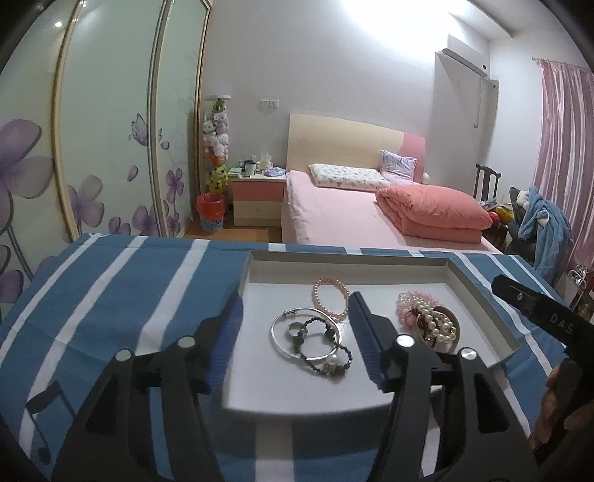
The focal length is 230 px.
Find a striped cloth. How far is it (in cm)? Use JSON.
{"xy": [112, 293], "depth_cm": 22.6}
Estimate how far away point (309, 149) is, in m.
1.989
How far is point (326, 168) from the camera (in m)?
1.890
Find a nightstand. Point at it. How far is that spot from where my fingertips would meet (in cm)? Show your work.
Where the fingertips would meet: pixel (296, 301), depth ≈ 13.1 cm
Nightstand: pixel (258, 194), depth ≈ 187.2 cm
Ahead = object depth - fingertip depth = 187.2 - 13.1 = 174.1 cm
Right of the fingertips ≈ -31.5 cm
Down from the fingertips ≈ -42.8 cm
Distance = √(ahead² + right² + down²) = √(174.1² + (-31.5)² + (-42.8)²) = 182.0 cm
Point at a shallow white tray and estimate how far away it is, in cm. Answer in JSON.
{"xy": [264, 382], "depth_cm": 16.9}
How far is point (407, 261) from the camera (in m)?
0.316
